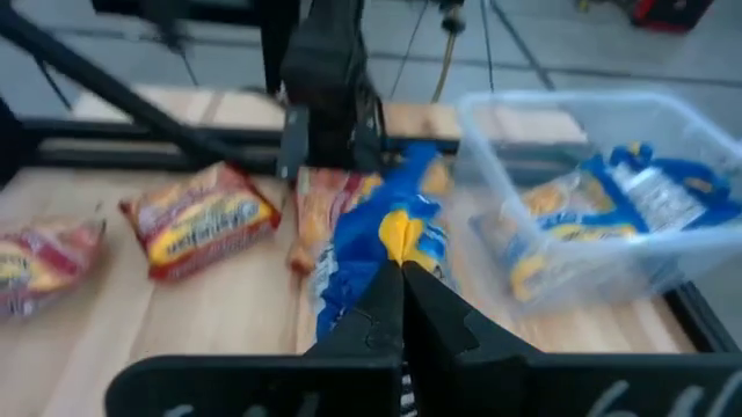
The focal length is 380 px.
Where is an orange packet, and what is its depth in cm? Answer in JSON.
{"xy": [202, 218], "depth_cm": 37.2}
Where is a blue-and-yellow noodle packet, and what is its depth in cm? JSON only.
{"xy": [390, 229], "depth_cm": 11.3}
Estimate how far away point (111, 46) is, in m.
2.304
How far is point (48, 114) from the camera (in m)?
0.491
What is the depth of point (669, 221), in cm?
34.8
